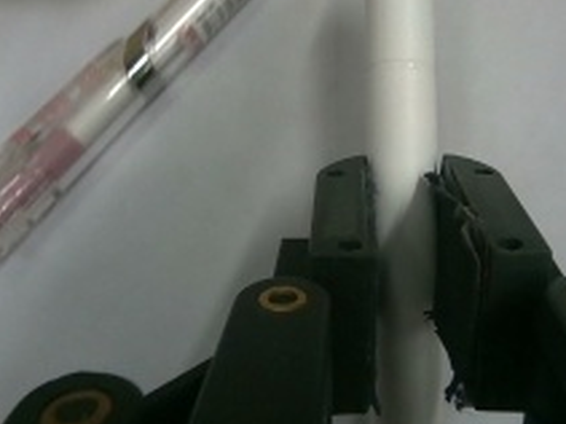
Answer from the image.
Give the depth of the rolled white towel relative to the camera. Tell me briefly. There isn't a rolled white towel in this view.
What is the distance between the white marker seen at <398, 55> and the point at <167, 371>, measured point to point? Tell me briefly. I'd say 0.075 meters.
